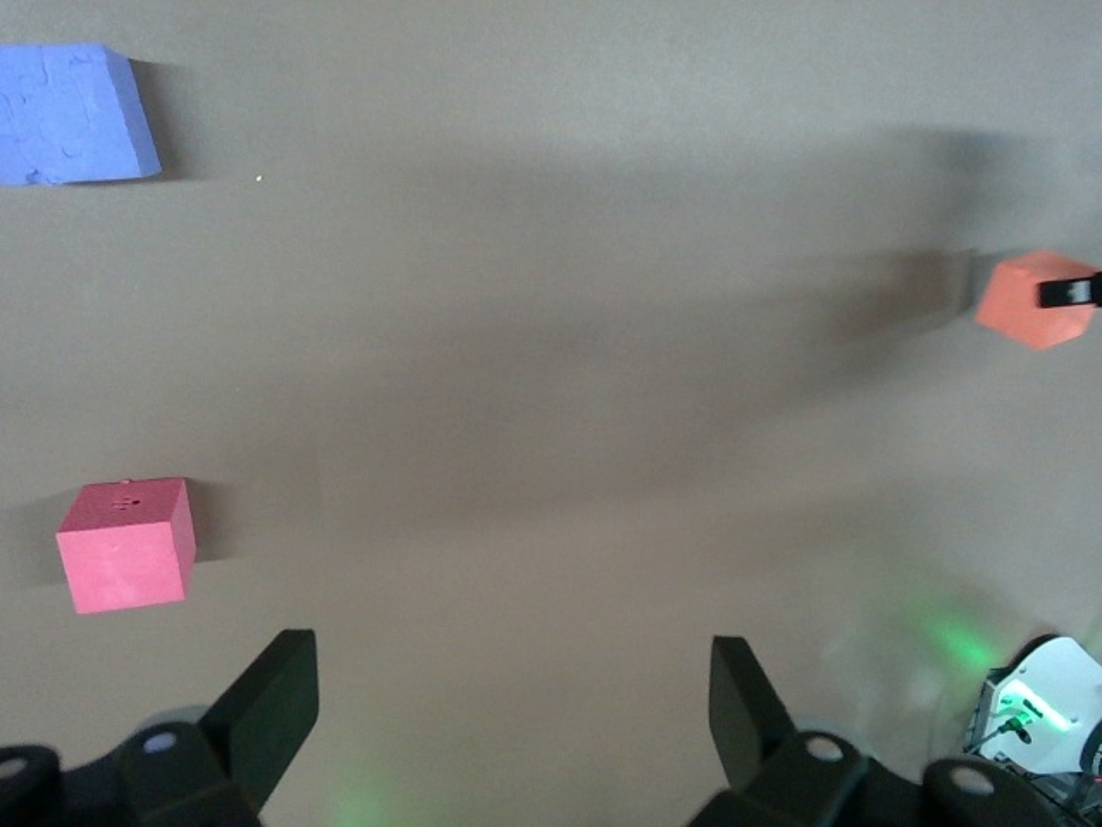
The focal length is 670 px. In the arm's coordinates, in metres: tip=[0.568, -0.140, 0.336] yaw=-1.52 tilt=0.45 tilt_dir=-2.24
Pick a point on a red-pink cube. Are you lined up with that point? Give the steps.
Red-pink cube: at (126, 545)
Where the gripper would land: (372, 343)
Offset right in the image ≈ -0.164 m
Offset up in the image ≈ -0.095 m
Image right, in the arm's axes = (cos(yaw), sin(yaw)) = (cos(-1.52), sin(-1.52)) = (0.051, -0.999)
Image up, in the arm's axes = (-sin(yaw), cos(yaw)) = (0.999, 0.051)
Move = offset right × image right + offset up × image up = -0.164 × (0.051, -0.999) + (-0.095) × (0.999, 0.051) = (-0.103, 0.159) m
New position = tip + move = (0.568, -0.140) + (-0.103, 0.159) = (0.465, 0.019) m
Length of the move = √((-0.103)² + 0.159²) = 0.189 m
Lined up (within 0.02 m)? 0.189 ≥ 0.02, so no
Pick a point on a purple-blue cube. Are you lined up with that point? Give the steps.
Purple-blue cube: at (69, 111)
Where the gripper would land: (372, 343)
Offset right in the image ≈ -0.131 m
Offset up in the image ≈ 0.145 m
Image right, in the arm's axes = (cos(yaw), sin(yaw)) = (cos(-1.52), sin(-1.52)) = (0.051, -0.999)
Image up, in the arm's axes = (-sin(yaw), cos(yaw)) = (0.999, 0.051)
Move = offset right × image right + offset up × image up = -0.131 × (0.051, -0.999) + 0.145 × (0.999, 0.051) = (0.138, 0.138) m
New position = tip + move = (0.568, -0.140) + (0.138, 0.138) = (0.706, -0.002) m
Length of the move = √(0.138² + 0.138²) = 0.195 m
Lined up (within 0.02 m)? 0.195 ≥ 0.02, so no
